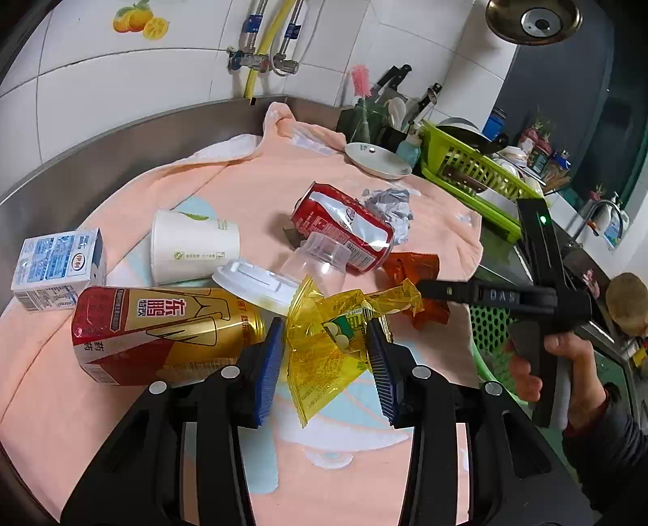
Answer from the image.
Okay, the paper cup located at (190, 247) versus the yellow wrapper located at (324, 344): which one's closer to the camera?
the yellow wrapper
The red can located at (344, 231) is how far from the camera?
255mm
Estimate depth: the gold can located at (162, 332).
121mm
Camera-to-point at (459, 391) range?
69mm
Give me the depth of the point at (149, 90).
222mm
I need to know if the point at (176, 218) is closer than 110mm to the camera. Reply YES or NO.
NO
